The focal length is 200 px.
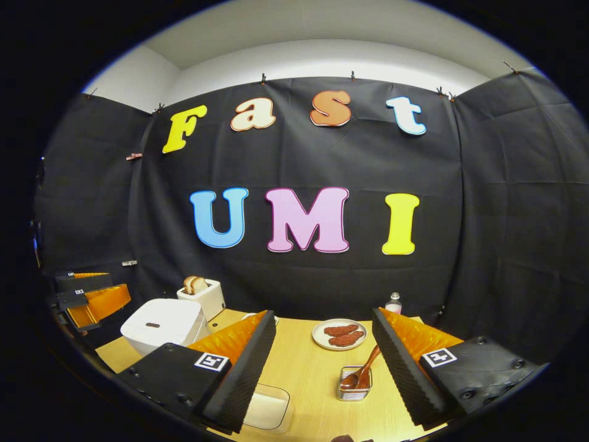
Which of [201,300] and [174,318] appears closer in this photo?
[174,318]

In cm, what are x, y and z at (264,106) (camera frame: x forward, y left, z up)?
(86.0, 17.8, 67.4)

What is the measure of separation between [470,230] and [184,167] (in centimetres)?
144.9

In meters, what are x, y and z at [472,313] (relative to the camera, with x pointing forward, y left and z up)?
(0.512, -0.791, -0.483)

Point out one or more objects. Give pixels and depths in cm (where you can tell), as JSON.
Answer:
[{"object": "light wooden table", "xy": [315, 374], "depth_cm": 39.0}, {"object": "chopstick holder", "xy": [355, 385]}, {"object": "white rice cooker", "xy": [164, 326]}, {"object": "white toaster", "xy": [207, 297], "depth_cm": 71.6}]

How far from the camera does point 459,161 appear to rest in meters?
0.709

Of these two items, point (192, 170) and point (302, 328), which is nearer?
point (302, 328)

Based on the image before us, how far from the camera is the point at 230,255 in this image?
2.938ft

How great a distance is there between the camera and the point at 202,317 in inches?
19.62

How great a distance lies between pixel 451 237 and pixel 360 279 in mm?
508

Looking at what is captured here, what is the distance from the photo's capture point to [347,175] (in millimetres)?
813

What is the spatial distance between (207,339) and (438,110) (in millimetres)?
1353

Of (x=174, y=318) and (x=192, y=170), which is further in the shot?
(x=192, y=170)

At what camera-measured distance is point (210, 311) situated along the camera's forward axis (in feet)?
2.360

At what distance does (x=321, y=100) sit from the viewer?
0.830m

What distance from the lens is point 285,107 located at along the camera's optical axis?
84.3 cm

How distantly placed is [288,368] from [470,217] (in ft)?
3.406

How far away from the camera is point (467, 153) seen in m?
0.666
